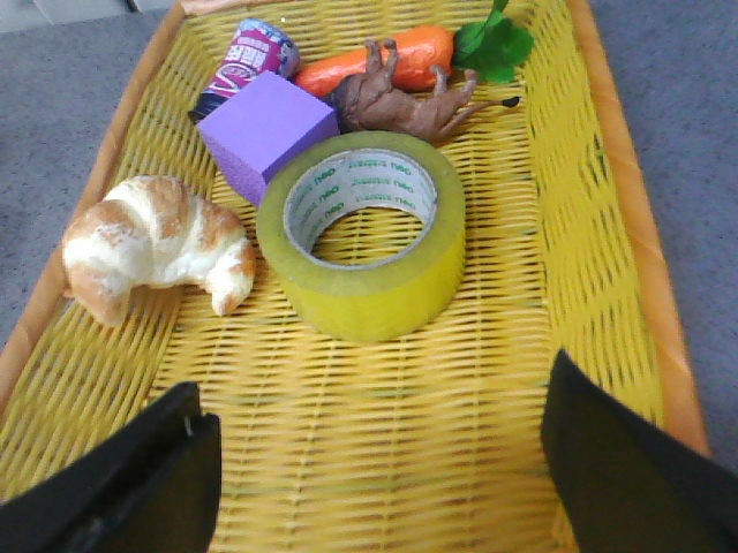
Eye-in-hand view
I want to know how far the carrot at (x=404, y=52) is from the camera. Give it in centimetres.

37.6 centimetres.

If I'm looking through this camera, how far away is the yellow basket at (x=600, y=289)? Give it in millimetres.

254 millimetres.

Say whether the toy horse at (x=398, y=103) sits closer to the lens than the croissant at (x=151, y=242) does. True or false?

False.

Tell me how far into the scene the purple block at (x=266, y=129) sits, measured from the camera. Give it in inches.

12.8 inches.

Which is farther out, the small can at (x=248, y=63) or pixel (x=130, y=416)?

The small can at (x=248, y=63).

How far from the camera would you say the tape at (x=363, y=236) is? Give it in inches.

13.9 inches.

